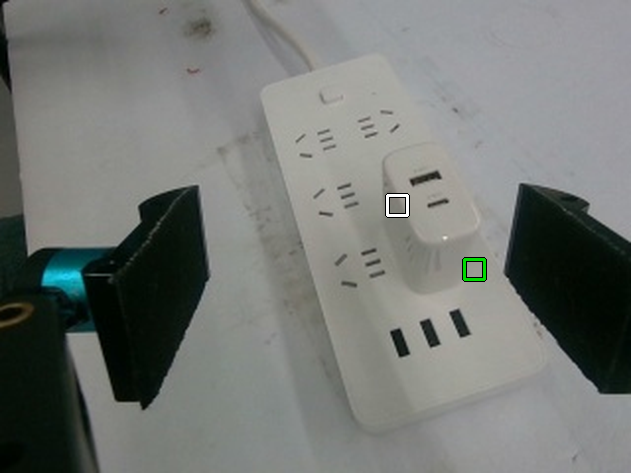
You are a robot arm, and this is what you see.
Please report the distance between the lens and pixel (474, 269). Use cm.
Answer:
19.8 cm, roughly.
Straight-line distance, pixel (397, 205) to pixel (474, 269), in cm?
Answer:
approx 5.5 cm
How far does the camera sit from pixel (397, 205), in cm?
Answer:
Close to 17.3 cm.
